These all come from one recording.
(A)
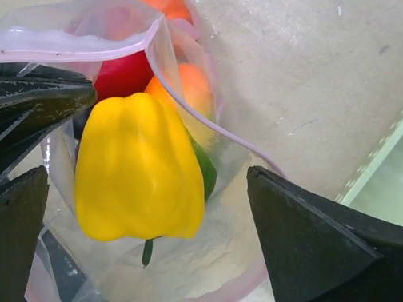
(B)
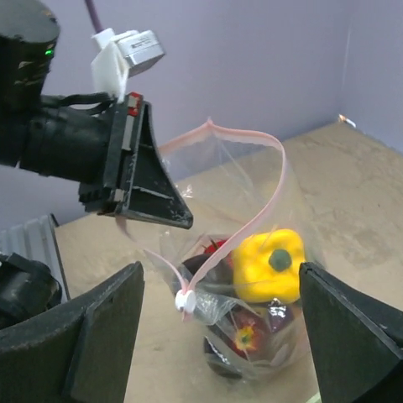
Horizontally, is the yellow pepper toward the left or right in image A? left
